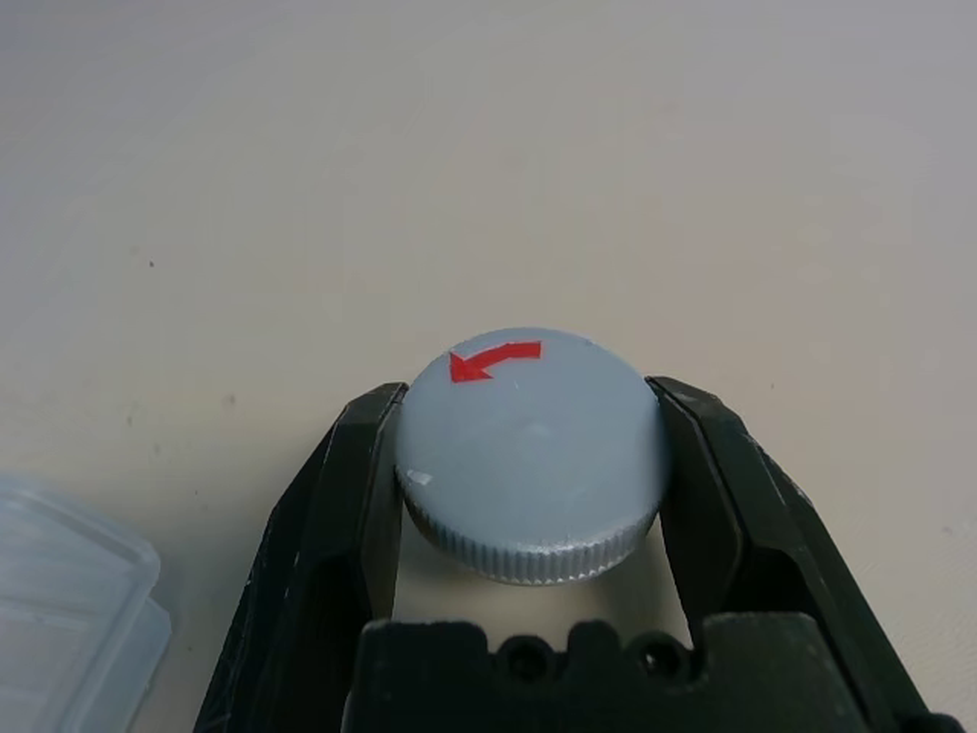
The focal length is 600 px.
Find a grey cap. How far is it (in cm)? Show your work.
Location: (535, 451)
Edges: (396, 456), (666, 456)
Span in pixels = 666 − 396 = 270 px
Physical span ≈ 4.7 cm
Distance from the camera = focal length × physical span / span in pixels = 600 × 4.7 / 270 = 10.4 cm
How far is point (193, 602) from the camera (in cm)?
12.8
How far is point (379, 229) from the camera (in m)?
0.21
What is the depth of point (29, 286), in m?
0.21
